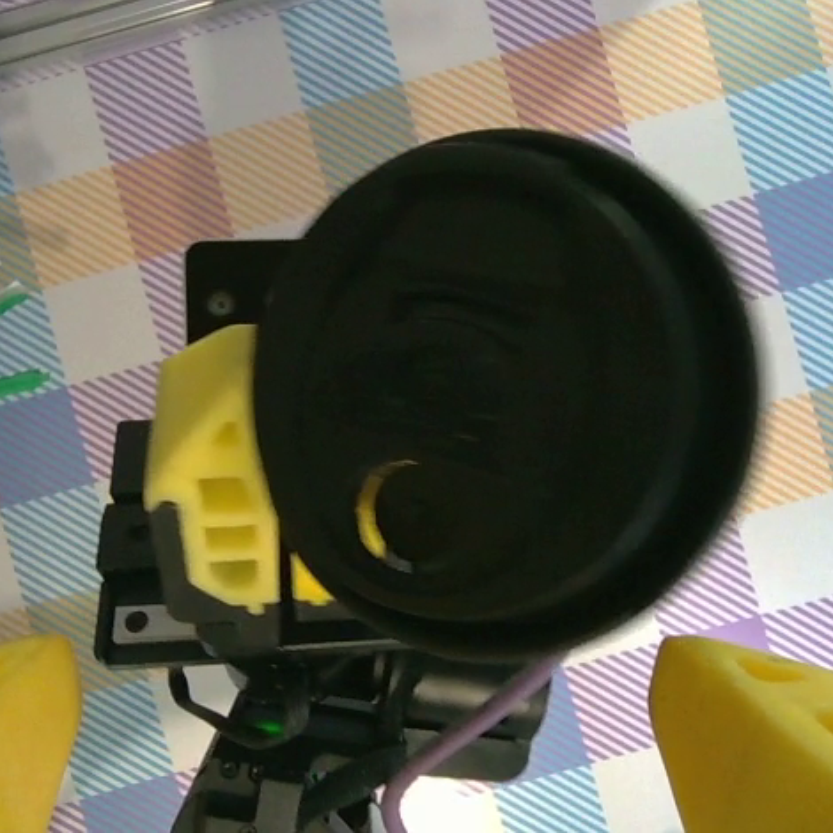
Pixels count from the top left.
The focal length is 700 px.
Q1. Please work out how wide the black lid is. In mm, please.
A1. 77

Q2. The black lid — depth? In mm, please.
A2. 105

